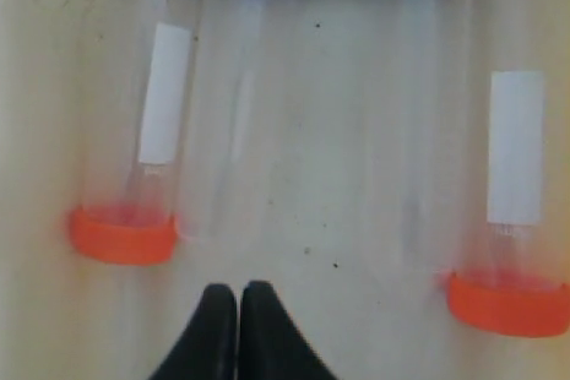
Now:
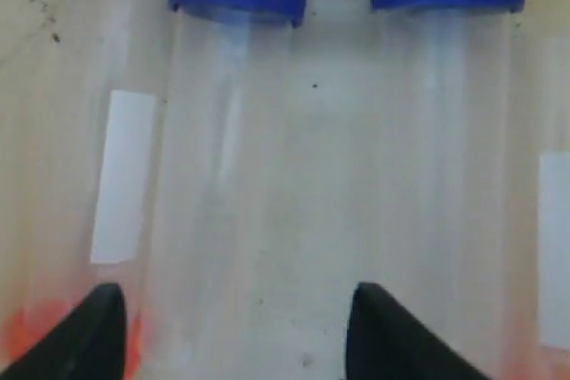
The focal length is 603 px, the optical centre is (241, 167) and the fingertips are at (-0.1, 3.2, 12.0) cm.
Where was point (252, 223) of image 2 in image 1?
[266, 137]
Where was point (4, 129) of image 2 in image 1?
[66, 58]
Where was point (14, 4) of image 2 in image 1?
out of view
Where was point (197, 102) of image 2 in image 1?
[224, 38]
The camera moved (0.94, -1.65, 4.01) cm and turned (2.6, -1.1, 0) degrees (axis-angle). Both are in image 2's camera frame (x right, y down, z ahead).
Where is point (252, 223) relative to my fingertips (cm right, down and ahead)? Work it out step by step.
Same point in image 1: (266, 137)
Lens distortion: small
With the camera's turn undone = (266, 137) rotated by (-2.6, 1.1, 0) degrees = (278, 164)
Shift in y = 164 - 223 = -59 px
Pixels from centre = 164 - 167 = -3 px
Depth = (focal length · move down - pixels from centre · move ahead) / shift = (603 · (-1.65) - (-3) · 4.01) / (-59) = (-994.95 - (-12.03)) / (-59) = -982.92 / (-59) = 16.7 cm
Right of the camera = (x - centre x) · depth / focal length = (252 - 241) · 16.7 / 603 = 0.3 cm
Down from the camera = (y - centre y) · depth / focal length = (223 - 167) · 16.7 / 603 = 1.6 cm
Offset = (right, down, depth) - fingertips = (0.3, 1.6, 16.7) - (-0.1, 3.2, 12.0) = (0.4, -1.6, 4.7) cm
Between the fingers? no
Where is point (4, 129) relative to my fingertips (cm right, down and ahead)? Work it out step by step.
Same point in image 1: (66, 58)
Lens distortion: small
With the camera's turn undone = (66, 58) rotated by (-2.6, 1.1, 0) degrees = (80, 87)
Shift in x = 80 - 4 = 76 px
Pixels from centre = 80 - 241 = -161 px
Depth = (focal length · move right - pixels from centre · move ahead) / shift = (603 · 0.94 - (-161) · 4.01) / 76 = (566.82 - (-645.61)) / 76 = 1212.43 / 76 = 16.0 cm
Right of the camera = (x - centre x) · depth / focal length = (4 - 241) · 16.0 / 603 = -6.3 cm
Down from the camera = (y - centre y) · depth / focal length = (129 - 167) · 16.0 / 603 = -1.0 cm
Offset = (right, down, depth) - fingertips = (-6.3, -1.0, 16.0) - (-0.1, 3.2, 12.0) = (-6.2, -4.2, 4.0) cm
Between the fingers? no
